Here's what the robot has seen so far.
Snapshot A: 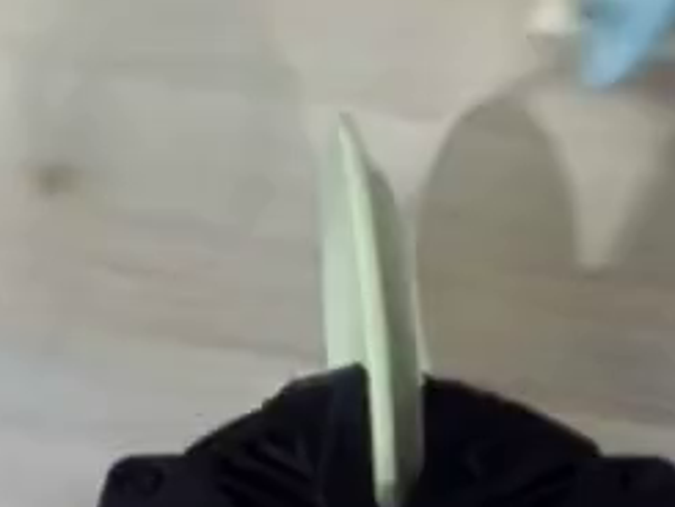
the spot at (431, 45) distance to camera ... 343 mm
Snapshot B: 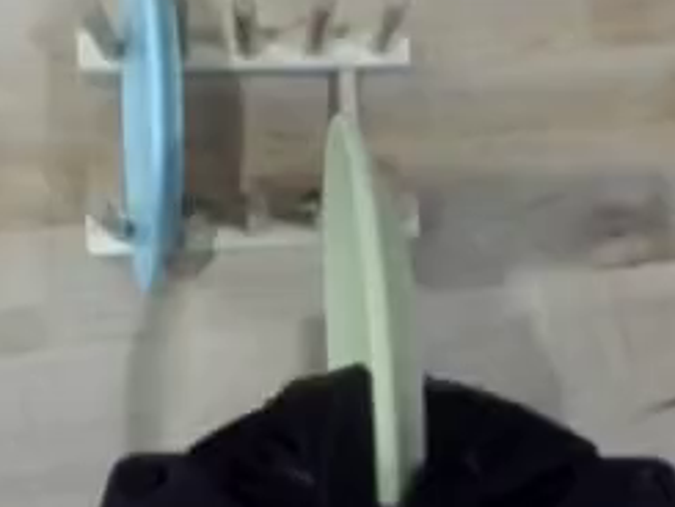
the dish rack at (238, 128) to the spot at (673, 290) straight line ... 191 mm
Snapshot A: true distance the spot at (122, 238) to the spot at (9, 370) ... 70 mm
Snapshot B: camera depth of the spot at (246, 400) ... 396 mm
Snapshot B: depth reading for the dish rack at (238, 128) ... 403 mm
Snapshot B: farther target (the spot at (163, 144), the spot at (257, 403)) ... the spot at (257, 403)
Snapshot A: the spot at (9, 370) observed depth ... 389 mm
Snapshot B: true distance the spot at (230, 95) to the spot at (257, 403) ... 122 mm
